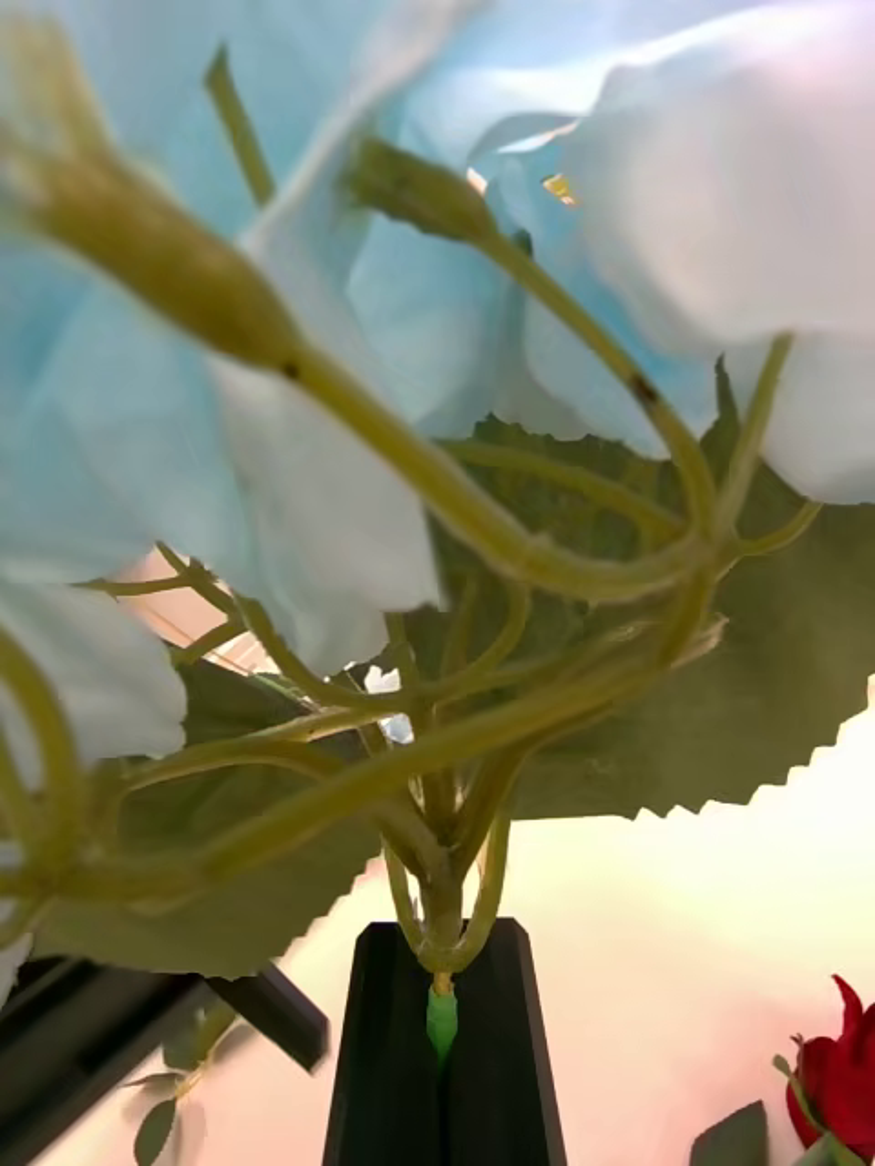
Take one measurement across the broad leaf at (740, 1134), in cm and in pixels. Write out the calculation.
Physical size ≈ 2.7 cm
Endpoints: (702, 1134), (766, 1134)
Size in pixels = 766 - 702 = 64 px
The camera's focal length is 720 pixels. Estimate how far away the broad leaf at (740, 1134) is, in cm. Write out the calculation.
Distance = focal length · physical size / size in pixels = 720 · 2.7 / 64 = 30.4 cm
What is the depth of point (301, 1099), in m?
0.43
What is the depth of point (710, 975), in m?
0.37
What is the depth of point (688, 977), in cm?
37.2
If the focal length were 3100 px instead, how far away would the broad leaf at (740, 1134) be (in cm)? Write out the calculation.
Distance = focal length · physical size / size in pixels = 3100 · 2.7 / 64 = 130.8 cm
